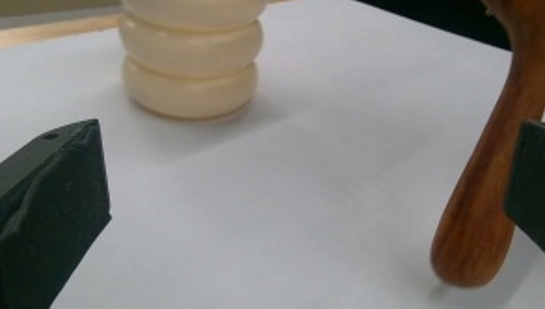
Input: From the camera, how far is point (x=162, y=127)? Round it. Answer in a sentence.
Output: The distance from the camera to point (x=162, y=127) comes out to 0.28 metres.
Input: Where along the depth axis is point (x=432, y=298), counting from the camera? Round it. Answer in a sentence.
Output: Looking through the camera, point (x=432, y=298) is about 0.20 metres away.
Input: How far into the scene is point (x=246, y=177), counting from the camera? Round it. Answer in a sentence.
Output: From where the picture was taken, point (x=246, y=177) is about 0.25 metres away.
